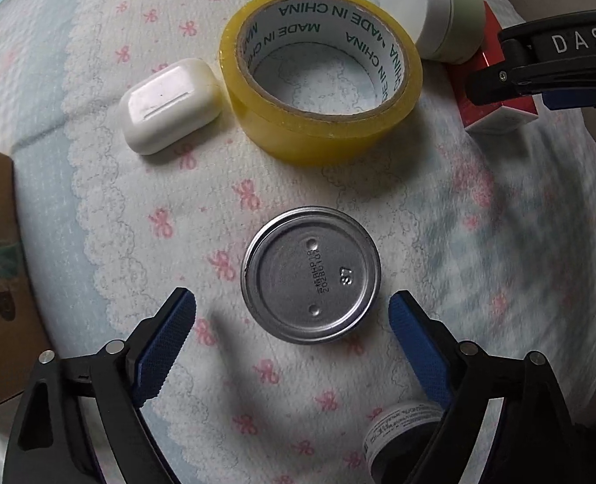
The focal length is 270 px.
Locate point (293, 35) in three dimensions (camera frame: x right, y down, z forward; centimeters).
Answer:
(-0.2, -12.1, 12.6)

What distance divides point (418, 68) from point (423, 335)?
0.11 m

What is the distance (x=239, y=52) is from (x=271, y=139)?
43mm

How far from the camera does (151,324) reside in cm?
8.2

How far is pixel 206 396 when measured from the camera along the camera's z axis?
0.419 ft

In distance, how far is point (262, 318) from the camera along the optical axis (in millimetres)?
96

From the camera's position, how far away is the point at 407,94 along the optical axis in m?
0.10

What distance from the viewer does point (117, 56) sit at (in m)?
0.12

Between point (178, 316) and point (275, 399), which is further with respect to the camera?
point (275, 399)

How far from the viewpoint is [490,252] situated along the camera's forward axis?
0.14 metres

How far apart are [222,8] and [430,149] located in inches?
6.48

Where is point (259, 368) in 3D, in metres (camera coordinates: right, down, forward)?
(-0.020, 0.067, 0.131)

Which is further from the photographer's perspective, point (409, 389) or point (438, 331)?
point (409, 389)

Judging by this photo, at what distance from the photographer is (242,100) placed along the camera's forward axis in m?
0.09

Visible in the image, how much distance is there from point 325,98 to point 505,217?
0.14m

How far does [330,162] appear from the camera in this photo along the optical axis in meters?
0.13

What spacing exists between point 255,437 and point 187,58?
21.9cm

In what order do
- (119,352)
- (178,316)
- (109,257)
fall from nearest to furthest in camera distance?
(119,352) → (178,316) → (109,257)

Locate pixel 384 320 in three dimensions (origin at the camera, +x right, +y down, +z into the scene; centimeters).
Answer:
(4.6, 4.2, 13.6)

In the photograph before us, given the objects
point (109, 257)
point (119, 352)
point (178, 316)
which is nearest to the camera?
point (119, 352)

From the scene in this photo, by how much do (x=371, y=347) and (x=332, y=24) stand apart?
181 mm

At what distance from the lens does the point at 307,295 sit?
0.10 m

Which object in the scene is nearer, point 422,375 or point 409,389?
point 422,375
